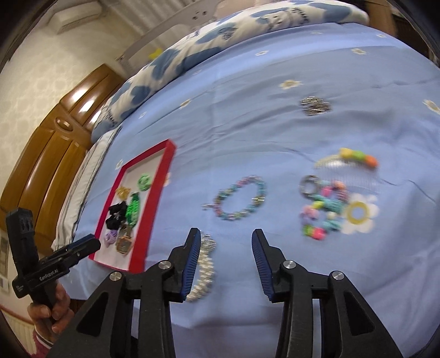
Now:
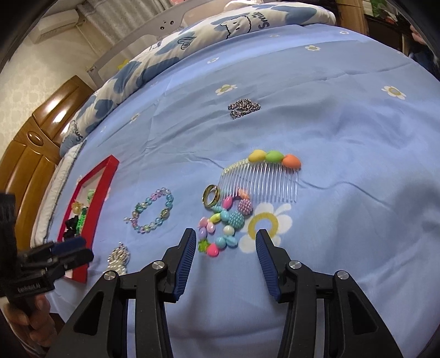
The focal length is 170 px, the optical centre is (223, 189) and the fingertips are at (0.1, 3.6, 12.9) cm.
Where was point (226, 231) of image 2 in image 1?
[331, 217]
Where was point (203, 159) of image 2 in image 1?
[289, 150]
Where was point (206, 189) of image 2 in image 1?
[303, 179]
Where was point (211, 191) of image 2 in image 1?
[308, 181]
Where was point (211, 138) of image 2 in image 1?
[291, 131]
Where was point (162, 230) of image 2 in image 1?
[257, 217]
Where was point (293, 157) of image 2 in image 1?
[372, 158]
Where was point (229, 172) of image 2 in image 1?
[321, 165]
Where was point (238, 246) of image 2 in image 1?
[342, 229]
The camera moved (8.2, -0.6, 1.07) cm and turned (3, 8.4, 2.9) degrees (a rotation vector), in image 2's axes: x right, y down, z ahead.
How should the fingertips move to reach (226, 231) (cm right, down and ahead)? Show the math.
Match in image 1: (331, 217)
Lens distortion: too large to triangulate
Depth ≈ 14.0 cm
Right of the camera ≈ 0.3 cm
Down from the camera ≈ 3.6 cm
Offset = (right, down, depth) − fingertips = (0.3, 3.6, 14.0) − (0.1, 3.6, 12.9) = (0.2, 0.0, 1.1) cm
Would closing now pinch that exact spot? maybe
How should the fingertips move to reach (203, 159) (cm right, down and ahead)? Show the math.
Match in image 1: (289, 150)
Lens distortion: too large to triangulate
Depth ≈ 21.5 cm
Right of the camera = (x − centre x) × depth ÷ focal length = (203 − 223) × 21.5 ÷ 170 = -2.5 cm
Down from the camera = (y − centre y) × depth ÷ focal length = (159 − 189) × 21.5 ÷ 170 = -3.8 cm
Offset = (right, down, depth) − fingertips = (-2.5, -3.8, 21.5) − (0.1, 3.6, 12.9) = (-2.6, -7.4, 8.6) cm
Would closing now pinch that exact spot? no
